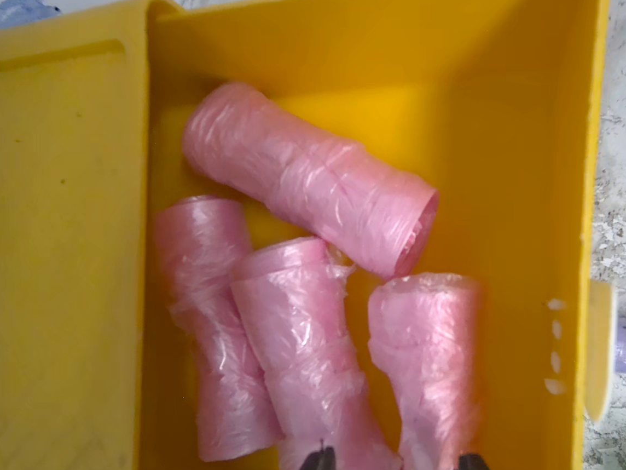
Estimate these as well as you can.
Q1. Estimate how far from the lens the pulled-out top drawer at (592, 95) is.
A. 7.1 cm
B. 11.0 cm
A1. A. 7.1 cm

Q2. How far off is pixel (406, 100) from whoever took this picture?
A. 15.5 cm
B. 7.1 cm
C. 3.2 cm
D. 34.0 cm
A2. A. 15.5 cm

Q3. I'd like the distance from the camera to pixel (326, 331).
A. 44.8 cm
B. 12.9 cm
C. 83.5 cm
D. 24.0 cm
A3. B. 12.9 cm

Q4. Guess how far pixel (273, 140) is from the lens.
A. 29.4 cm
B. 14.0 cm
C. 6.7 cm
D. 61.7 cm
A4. B. 14.0 cm

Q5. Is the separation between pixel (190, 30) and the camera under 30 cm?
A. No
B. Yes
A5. B. Yes

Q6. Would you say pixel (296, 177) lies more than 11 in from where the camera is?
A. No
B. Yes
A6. A. No

